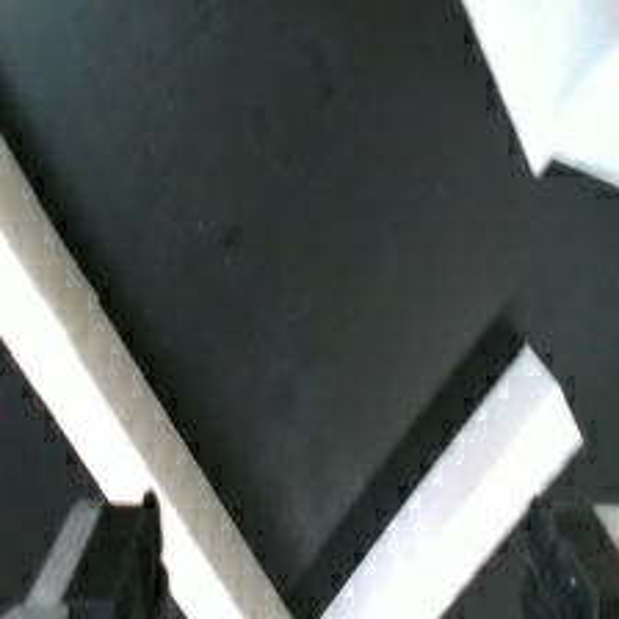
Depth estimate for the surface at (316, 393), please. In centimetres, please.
22.6 cm
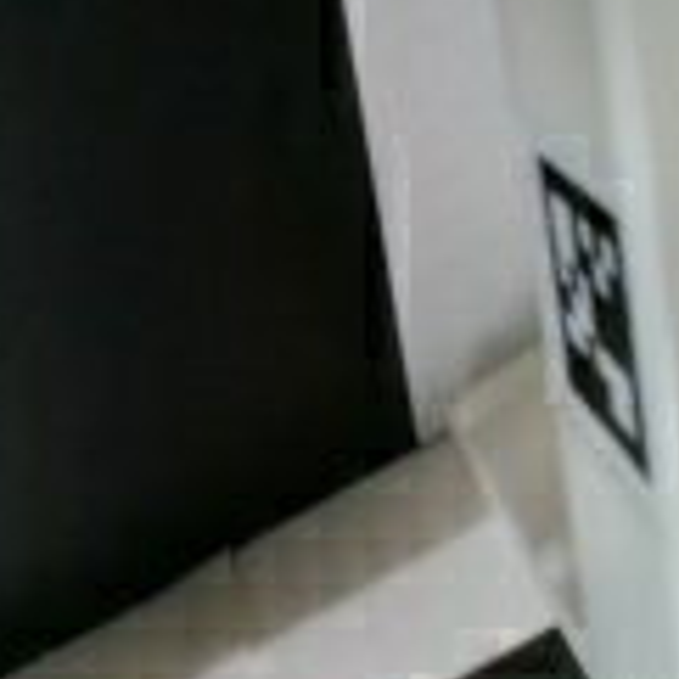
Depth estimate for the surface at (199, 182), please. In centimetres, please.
21.3 cm
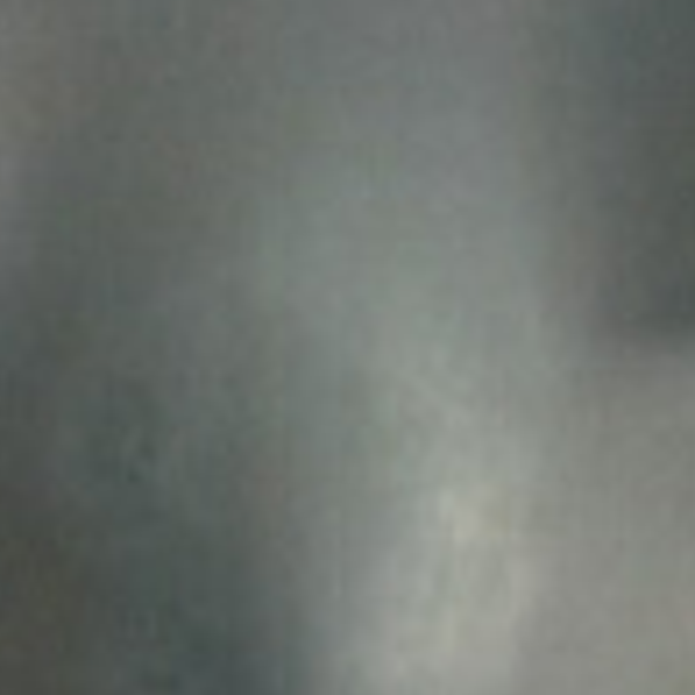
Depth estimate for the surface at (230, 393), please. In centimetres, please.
9.6 cm
